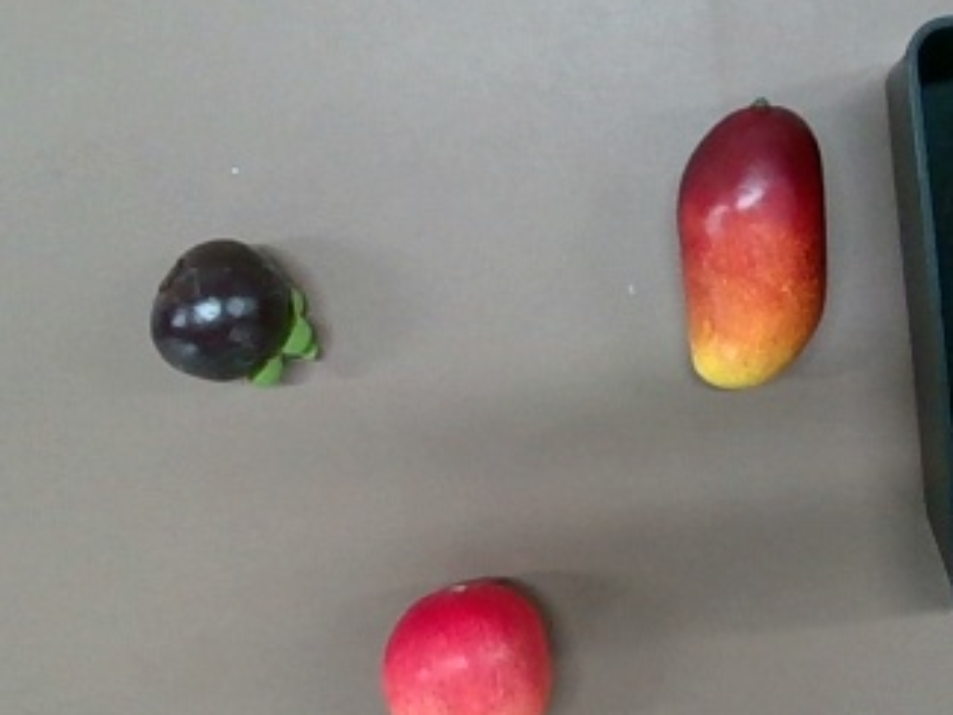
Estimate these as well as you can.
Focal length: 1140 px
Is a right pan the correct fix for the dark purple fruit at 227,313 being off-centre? No.
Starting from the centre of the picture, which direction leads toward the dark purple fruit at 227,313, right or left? Left.
